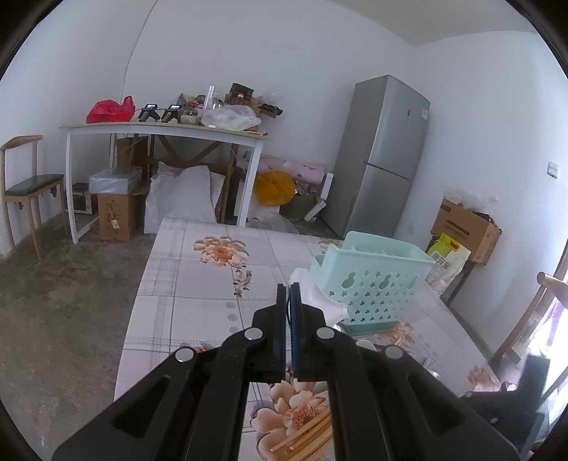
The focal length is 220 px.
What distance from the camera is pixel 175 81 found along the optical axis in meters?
1.503

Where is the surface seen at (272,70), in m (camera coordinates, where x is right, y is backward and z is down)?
(-0.110, -1.633, -1.615)

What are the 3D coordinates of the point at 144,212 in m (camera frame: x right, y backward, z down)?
(-0.925, -1.225, -0.176)

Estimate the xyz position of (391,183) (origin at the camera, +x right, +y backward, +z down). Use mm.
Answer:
(964, -1758, -496)

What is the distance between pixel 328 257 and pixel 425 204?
1.930 metres

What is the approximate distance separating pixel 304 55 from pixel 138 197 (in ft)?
6.473

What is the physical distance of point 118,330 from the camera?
0.598 meters

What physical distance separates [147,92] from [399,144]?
2451 mm

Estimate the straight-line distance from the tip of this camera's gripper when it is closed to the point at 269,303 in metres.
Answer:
0.210

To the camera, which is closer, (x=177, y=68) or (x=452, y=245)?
(x=452, y=245)

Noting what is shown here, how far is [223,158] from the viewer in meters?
1.854

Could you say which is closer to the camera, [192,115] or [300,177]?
[192,115]

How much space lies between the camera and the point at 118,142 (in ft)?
4.069

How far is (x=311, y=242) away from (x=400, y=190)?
5.467ft

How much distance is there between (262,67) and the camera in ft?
5.272

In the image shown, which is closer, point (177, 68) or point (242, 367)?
point (242, 367)

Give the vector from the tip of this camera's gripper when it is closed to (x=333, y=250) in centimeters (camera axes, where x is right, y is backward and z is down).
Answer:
(5.3, -9.6, -2.3)

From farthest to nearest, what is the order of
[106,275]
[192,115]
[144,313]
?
[192,115] → [106,275] → [144,313]

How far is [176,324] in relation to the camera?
240 mm

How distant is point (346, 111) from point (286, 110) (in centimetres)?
63.9

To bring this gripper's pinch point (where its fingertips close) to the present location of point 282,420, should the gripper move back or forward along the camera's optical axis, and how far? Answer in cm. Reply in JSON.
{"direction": "forward", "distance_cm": 3.2}

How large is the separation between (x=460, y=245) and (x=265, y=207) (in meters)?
1.444

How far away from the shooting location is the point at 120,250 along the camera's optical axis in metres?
1.006

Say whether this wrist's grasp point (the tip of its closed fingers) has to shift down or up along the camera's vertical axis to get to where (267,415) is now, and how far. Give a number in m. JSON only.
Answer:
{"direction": "down", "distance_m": 0.142}

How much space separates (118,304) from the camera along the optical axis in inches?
27.71

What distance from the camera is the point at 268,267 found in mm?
419

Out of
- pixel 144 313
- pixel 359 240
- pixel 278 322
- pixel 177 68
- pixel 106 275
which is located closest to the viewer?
pixel 278 322
